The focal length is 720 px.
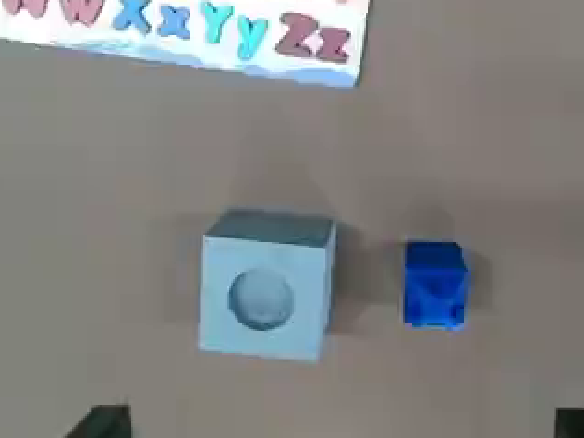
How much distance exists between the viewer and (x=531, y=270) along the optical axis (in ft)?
1.907

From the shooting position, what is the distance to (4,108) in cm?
61.3

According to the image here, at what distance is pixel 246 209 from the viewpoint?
60.4 cm

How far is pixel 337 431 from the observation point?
2.123 ft

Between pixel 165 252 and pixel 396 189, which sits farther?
pixel 165 252

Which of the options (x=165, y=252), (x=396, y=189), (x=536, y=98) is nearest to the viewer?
(x=536, y=98)

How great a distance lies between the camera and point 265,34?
0.561 metres

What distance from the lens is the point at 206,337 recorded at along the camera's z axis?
0.556 m

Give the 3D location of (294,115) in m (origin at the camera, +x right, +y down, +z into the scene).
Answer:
(0.003, -0.084, 0.578)

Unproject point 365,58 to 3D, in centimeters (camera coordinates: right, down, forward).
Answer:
(5.8, -12.7, 55.7)

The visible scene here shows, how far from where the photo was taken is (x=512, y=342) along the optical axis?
601 millimetres

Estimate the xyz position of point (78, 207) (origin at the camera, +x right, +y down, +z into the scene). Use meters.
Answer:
(-0.176, -0.010, 0.627)

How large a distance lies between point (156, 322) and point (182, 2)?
0.271m

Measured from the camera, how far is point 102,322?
65.2 cm

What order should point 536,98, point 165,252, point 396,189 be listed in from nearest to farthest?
point 536,98, point 396,189, point 165,252

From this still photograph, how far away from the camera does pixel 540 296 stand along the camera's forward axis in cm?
58.6

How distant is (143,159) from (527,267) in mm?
330

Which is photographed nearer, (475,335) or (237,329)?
(237,329)

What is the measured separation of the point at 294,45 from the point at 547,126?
0.210 metres

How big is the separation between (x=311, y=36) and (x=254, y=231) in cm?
15.8

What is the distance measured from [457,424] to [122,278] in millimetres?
317

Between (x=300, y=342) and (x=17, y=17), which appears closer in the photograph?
(x=300, y=342)

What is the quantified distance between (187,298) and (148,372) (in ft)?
0.263
